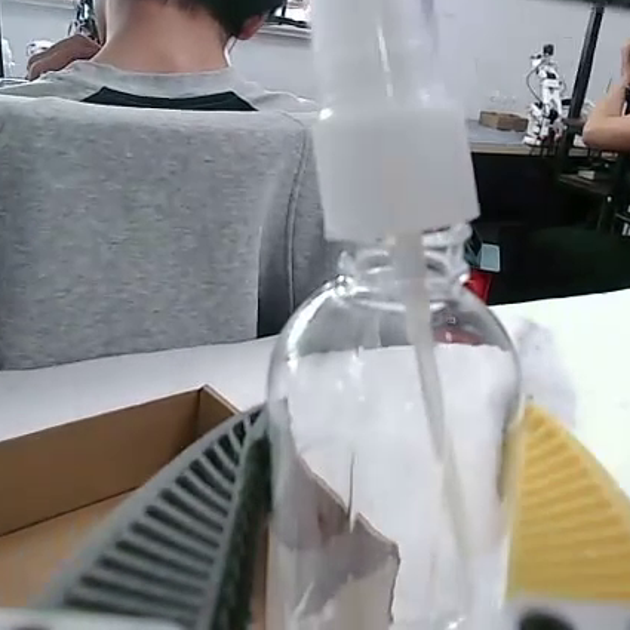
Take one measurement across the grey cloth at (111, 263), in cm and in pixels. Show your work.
Physical size ≈ 17.0 cm
Edge pixels: (111, 107), (111, 353)
Size in the image = 353 - 107 = 246 px
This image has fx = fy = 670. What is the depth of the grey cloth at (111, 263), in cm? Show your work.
Depth = focal length × physical size / size in the image = 670 × 17.0 / 246 = 46.3 cm
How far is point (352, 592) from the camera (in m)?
0.11
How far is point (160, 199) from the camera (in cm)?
45.7
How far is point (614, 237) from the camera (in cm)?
187.4
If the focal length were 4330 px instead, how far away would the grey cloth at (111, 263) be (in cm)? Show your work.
Depth = focal length × physical size / size in the image = 4330 × 17.0 / 246 = 299.2 cm
